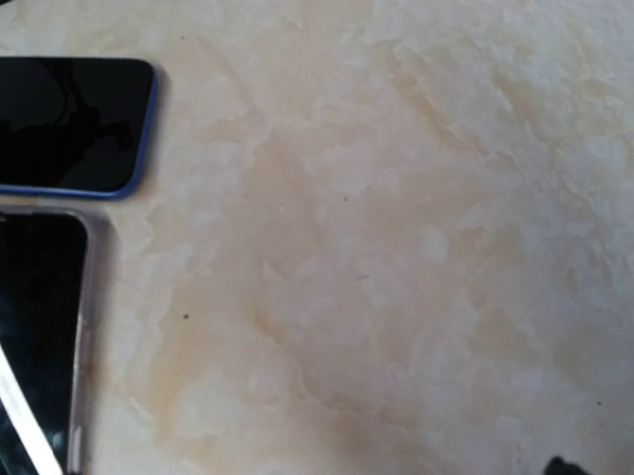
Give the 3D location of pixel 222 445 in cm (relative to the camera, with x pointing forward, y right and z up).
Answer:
(19.3, -3.6, -8.4)

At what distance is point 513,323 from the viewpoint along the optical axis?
0.728ft

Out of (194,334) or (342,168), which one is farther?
(342,168)

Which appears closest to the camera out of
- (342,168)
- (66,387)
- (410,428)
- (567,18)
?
(66,387)

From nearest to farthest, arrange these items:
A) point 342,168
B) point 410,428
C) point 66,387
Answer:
1. point 66,387
2. point 410,428
3. point 342,168

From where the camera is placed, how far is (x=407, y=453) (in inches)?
7.89

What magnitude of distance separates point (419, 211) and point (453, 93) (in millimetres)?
70

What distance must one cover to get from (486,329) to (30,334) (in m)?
0.20

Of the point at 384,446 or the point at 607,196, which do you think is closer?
the point at 384,446

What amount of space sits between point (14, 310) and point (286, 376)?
0.12m

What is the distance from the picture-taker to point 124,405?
19.3 cm

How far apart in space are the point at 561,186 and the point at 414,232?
0.09 metres

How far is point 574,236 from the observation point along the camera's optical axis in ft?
0.78

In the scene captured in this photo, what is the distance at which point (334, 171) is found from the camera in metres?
0.23

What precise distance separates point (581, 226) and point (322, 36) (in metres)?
0.17

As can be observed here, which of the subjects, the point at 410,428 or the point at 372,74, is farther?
the point at 372,74

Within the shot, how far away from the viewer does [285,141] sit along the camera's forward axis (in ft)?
0.77

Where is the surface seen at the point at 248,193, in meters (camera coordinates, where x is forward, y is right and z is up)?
(0.224, -0.029, 0.020)

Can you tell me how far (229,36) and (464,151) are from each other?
0.435 feet

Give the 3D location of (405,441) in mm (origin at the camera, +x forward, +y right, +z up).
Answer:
(202, 39, -86)

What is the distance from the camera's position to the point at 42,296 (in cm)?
19.2

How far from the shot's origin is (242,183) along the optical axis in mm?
225

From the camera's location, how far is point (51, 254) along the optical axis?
196 mm
